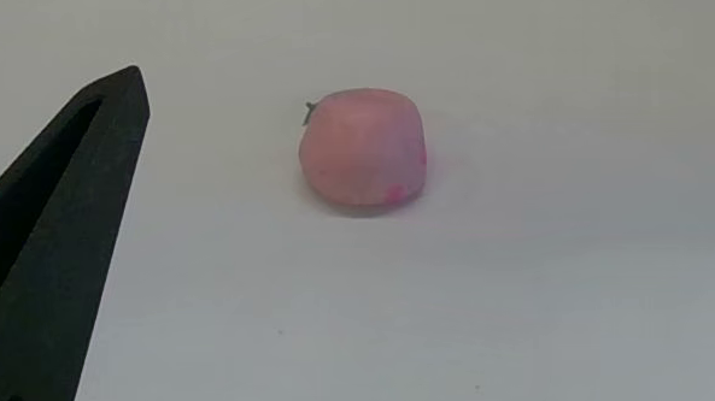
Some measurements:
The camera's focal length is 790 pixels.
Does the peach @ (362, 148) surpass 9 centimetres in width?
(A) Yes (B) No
(B)
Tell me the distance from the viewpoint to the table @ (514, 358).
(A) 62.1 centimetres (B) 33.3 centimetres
(B)
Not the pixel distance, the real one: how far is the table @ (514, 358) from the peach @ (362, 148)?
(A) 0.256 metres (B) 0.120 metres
(B)
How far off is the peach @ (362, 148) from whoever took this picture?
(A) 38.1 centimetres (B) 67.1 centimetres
(A)
